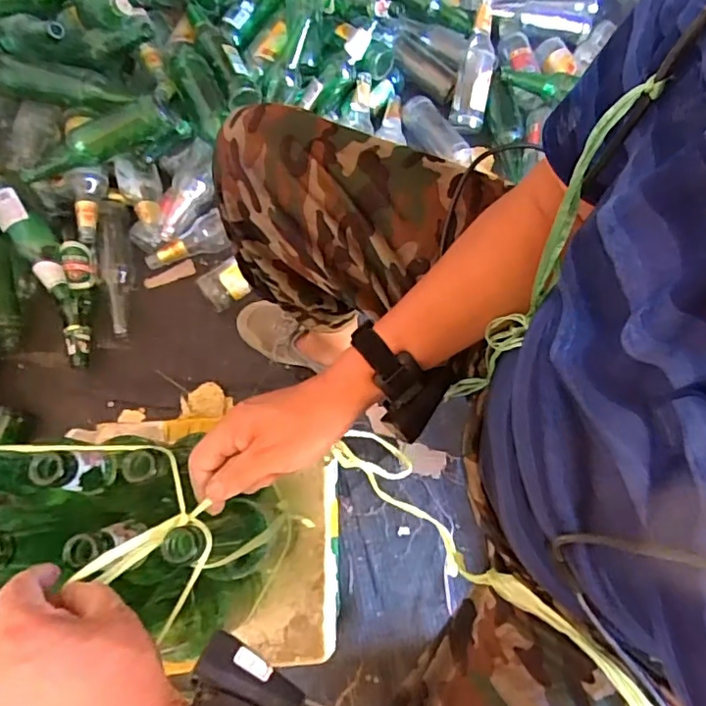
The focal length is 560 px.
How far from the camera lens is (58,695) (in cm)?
33.4

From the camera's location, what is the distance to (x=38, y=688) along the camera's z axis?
335mm

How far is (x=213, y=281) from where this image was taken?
3.285 feet

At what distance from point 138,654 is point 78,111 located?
0.978 metres

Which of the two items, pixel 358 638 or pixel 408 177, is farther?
pixel 358 638

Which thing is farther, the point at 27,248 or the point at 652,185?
the point at 27,248

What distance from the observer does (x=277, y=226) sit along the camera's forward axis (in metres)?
0.508

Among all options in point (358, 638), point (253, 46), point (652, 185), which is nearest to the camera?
point (652, 185)

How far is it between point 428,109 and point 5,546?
3.177 ft

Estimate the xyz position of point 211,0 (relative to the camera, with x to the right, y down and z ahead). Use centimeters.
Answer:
(-27.1, -68.8, 107.1)

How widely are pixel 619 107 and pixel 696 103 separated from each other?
0.032m

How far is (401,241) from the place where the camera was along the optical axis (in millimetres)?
491

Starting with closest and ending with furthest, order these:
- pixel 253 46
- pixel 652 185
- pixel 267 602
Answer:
pixel 652 185 < pixel 267 602 < pixel 253 46

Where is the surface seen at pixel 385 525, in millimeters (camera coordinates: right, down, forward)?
(57, 265, 899)

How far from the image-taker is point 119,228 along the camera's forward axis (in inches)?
43.15

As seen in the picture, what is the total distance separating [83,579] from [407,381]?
0.261 m

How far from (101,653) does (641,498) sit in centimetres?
31.1

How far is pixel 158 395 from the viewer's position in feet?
3.256

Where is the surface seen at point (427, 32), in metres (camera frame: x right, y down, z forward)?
(0.163, -0.700, 1.153)

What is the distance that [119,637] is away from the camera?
0.357 metres

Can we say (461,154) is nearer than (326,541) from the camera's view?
No

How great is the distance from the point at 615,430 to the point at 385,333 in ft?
0.647

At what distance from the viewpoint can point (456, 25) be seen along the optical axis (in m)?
1.172
